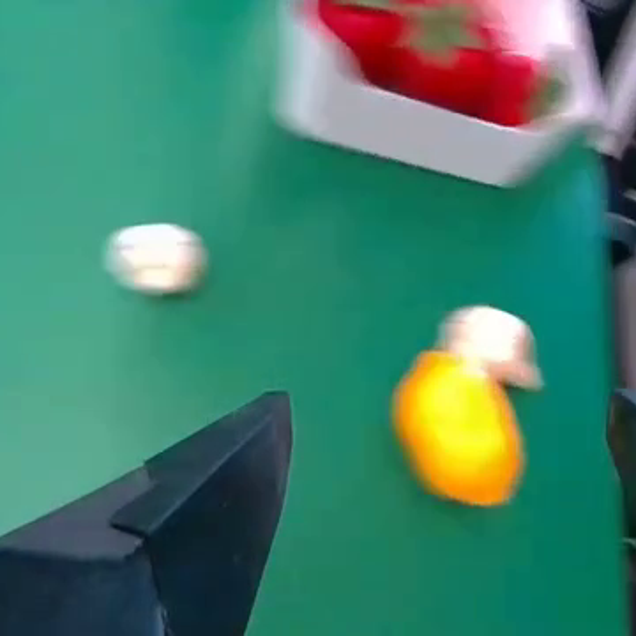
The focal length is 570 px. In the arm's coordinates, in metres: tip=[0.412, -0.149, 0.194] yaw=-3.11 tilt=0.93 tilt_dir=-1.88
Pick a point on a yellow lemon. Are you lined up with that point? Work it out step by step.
Yellow lemon: at (453, 414)
Where the gripper would land if lowered vertically: (246, 552)
Error right in the picture ≈ 0.082 m
Error up in the picture ≈ 0.060 m
Picture right, in the arm's axes = (cos(yaw), sin(yaw)) = (cos(-3.11), sin(-3.11)) = (-1.000, -0.032)
Picture up, in the arm's axes = (-sin(yaw), cos(yaw)) = (0.032, -1.000)
Move = error right · picture right + error up · picture up = 0.082 · (-1.000, -0.032) + 0.060 · (0.032, -1.000) = (-0.080, -0.063) m
Target = tip + move = (0.412, -0.149) + (-0.080, -0.063) = (0.332, -0.212) m
Distance to move = √((-0.080)² + (-0.063)²) = 0.102 m
Lined up (within 0.02 m)? 0.102 ≥ 0.02, so no
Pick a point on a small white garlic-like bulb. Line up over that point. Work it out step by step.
Small white garlic-like bulb: at (154, 253)
Where the gripper would land if lowered vertically: (246, 552)
Error right in the picture ≈ -0.066 m
Error up in the picture ≈ 0.129 m
Picture right, in the arm's axes = (cos(yaw), sin(yaw)) = (cos(-3.11), sin(-3.11)) = (-1.000, -0.032)
Picture up, in the arm's axes = (-sin(yaw), cos(yaw)) = (0.032, -1.000)
Move = error right · picture right + error up · picture up = -0.066 · (-1.000, -0.032) + 0.129 · (0.032, -1.000) = (0.070, -0.127) m
Target = tip + move = (0.412, -0.149) + (0.070, -0.127) = (0.482, -0.276) m
Distance to move = √(0.070² + (-0.127)²) = 0.145 m
Lined up before moving (within 0.02 m)? 0.145 ≥ 0.02, so no
